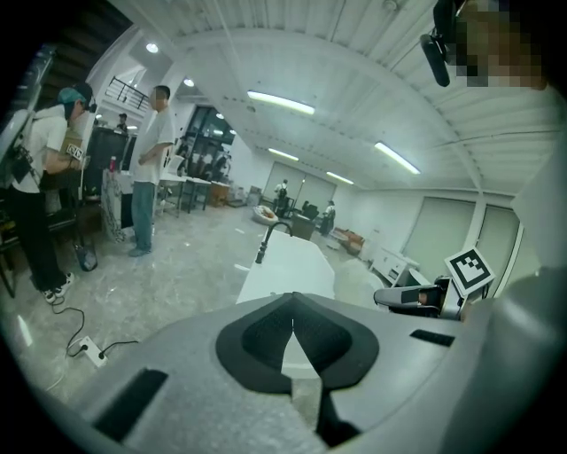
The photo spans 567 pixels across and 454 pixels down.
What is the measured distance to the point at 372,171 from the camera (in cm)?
373.4

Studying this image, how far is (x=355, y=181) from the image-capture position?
5.077 m

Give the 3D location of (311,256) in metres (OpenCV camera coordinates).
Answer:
(0.256, 0.308, 1.411)

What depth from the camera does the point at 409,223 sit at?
9.943 ft

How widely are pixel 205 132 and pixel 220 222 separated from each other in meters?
6.532

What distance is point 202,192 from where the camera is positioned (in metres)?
3.250

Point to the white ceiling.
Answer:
(355,62)

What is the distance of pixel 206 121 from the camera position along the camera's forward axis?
5602 millimetres

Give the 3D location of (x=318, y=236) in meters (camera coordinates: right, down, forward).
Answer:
(1.214, 0.328, 5.188)

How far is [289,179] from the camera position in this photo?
552.9cm

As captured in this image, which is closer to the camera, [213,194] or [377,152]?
[377,152]

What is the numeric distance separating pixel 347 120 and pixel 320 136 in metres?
1.120

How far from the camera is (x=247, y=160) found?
5.461 meters

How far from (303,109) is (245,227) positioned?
9.013 ft

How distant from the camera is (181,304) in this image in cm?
85.1

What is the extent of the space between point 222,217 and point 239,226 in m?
0.623

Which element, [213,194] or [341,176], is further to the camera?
[341,176]

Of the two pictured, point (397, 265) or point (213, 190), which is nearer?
point (397, 265)
